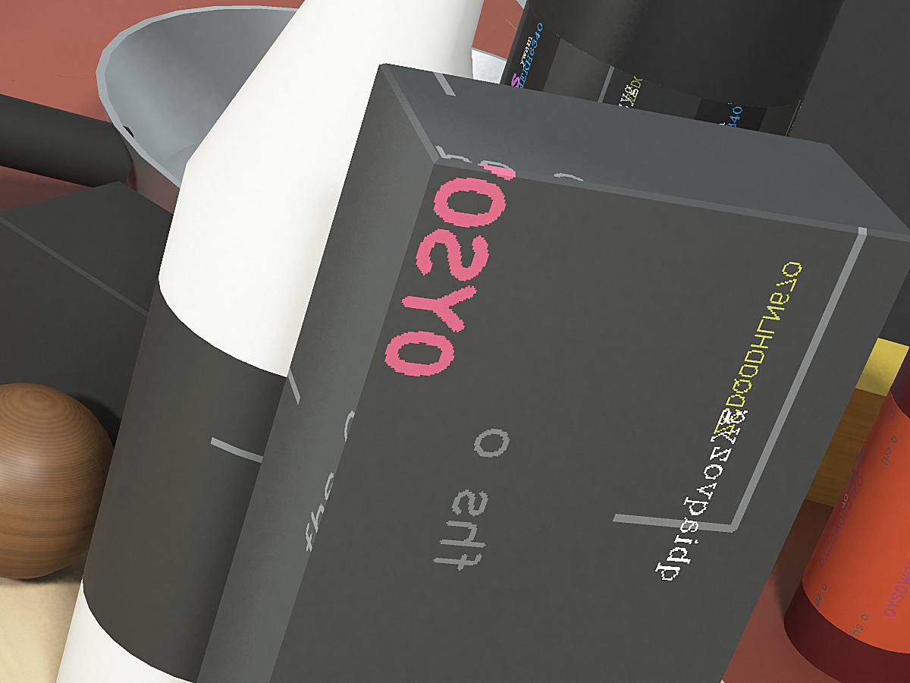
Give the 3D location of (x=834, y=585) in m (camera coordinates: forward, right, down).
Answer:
(0.532, 0.106, 0.068)

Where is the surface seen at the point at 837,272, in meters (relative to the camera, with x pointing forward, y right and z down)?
(0.304, 0.061, -0.011)

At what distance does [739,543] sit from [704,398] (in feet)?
0.109

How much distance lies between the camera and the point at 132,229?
49.8cm

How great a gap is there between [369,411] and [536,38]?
0.672 ft

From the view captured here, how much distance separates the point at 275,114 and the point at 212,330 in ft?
0.140

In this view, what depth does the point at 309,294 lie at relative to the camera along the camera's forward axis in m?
0.349

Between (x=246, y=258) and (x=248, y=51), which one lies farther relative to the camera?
(x=248, y=51)

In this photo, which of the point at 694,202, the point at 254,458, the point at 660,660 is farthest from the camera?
the point at 254,458

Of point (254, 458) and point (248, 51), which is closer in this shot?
point (254, 458)

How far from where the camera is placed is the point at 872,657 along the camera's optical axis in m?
0.532

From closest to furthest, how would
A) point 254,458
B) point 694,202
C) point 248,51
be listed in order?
point 694,202 → point 254,458 → point 248,51

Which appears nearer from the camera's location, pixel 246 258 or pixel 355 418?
pixel 355 418

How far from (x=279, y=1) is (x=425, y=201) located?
63.9cm

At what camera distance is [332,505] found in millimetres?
302

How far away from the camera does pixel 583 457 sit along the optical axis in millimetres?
310

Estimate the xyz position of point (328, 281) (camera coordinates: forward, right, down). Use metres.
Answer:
(0.314, -0.021, -0.010)

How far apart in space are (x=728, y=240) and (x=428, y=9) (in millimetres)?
78

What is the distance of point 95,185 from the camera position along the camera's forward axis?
0.609 m

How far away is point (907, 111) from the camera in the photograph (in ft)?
3.568

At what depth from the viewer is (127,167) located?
0.607 metres

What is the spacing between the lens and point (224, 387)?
0.361 meters

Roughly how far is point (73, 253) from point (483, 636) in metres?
0.196
